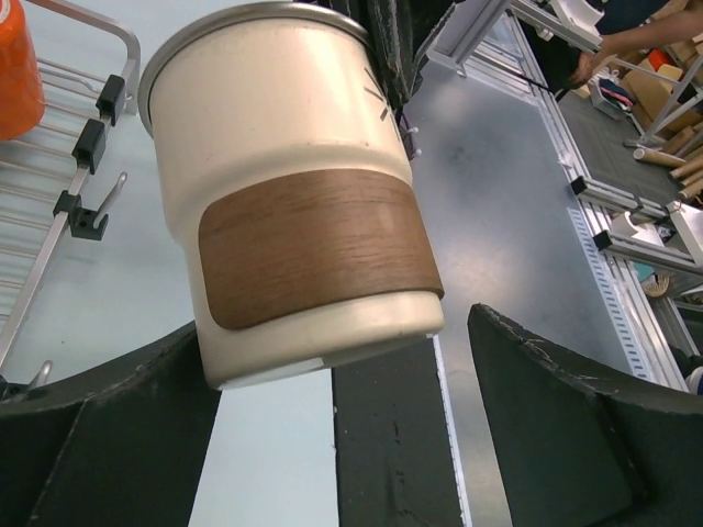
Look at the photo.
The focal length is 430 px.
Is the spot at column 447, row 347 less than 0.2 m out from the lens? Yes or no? No
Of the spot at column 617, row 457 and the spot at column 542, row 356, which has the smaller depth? spot at column 617, row 457
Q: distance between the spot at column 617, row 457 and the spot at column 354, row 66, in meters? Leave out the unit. 0.102
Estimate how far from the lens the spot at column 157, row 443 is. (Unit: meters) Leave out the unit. 0.095
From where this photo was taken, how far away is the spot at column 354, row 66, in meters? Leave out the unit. 0.111
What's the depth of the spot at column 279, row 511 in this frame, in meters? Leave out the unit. 0.323
